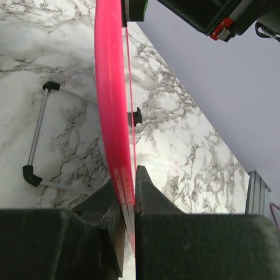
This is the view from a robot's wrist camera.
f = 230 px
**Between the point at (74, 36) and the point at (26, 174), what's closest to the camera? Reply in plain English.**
Weighing the point at (74, 36) against the point at (26, 174) for camera distance, the nearer is the point at (26, 174).

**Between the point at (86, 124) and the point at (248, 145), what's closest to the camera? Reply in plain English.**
Weighing the point at (86, 124) against the point at (248, 145) for camera distance, the nearer is the point at (86, 124).

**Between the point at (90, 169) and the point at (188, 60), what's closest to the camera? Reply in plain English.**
Weighing the point at (90, 169) against the point at (188, 60) for camera distance, the nearer is the point at (90, 169).

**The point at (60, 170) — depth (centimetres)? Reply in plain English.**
The distance between the lens and the point at (60, 170) is 28.1 cm.

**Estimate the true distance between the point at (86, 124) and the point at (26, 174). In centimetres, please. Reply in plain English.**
Straight-line distance, the point at (86, 124) to the point at (26, 174): 12.0 cm.

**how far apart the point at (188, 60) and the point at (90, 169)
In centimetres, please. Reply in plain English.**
Between the point at (188, 60) and the point at (90, 169), the distance is 48.9 cm.

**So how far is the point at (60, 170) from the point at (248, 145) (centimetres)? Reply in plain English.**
Measured in 3D, the distance from the point at (60, 170) to the point at (248, 145) is 59.6 cm.

